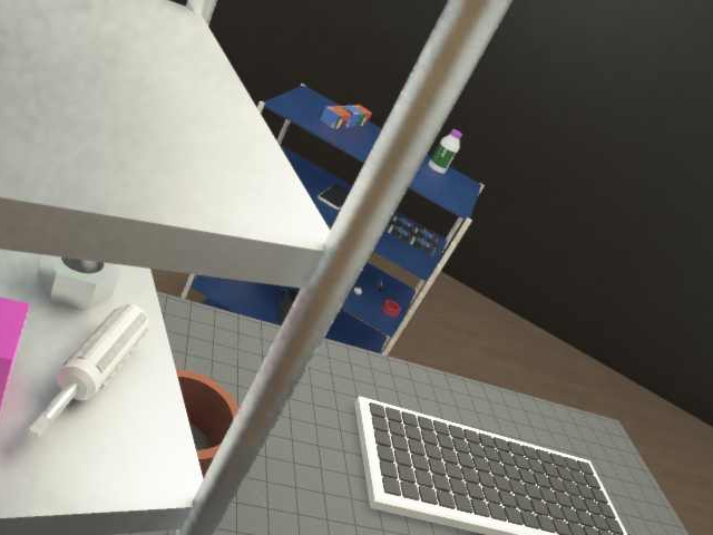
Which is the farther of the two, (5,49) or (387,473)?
(387,473)

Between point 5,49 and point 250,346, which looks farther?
point 250,346

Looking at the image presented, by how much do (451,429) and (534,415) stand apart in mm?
177

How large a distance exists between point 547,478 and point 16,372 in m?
0.569

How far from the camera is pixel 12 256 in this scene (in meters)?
0.396

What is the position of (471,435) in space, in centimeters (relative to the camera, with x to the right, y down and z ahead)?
(12.3, 18.0, 72.5)

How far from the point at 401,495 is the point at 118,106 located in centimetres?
45.8

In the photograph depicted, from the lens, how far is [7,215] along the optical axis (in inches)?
7.43

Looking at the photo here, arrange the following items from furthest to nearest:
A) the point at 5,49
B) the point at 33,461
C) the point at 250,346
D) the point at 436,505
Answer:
the point at 250,346 → the point at 436,505 → the point at 33,461 → the point at 5,49

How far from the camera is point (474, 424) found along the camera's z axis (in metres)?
0.773

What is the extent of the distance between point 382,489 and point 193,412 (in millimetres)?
183

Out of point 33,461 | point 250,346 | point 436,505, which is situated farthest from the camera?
point 250,346

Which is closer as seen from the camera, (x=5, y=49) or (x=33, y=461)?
(x=5, y=49)

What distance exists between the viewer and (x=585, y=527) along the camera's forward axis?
0.686 m

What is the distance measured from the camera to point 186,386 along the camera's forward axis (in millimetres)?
563

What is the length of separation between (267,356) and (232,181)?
0.235 feet

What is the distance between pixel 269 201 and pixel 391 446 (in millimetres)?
453

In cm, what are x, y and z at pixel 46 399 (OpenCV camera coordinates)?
(-15.3, 6.5, 32.5)

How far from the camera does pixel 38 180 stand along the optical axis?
0.199 m

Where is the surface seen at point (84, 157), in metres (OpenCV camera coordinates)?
(-0.091, -0.037, 0.222)

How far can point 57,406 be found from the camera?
30.7 cm

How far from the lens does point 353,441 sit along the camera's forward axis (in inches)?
25.93

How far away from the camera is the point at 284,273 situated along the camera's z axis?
24.3 cm
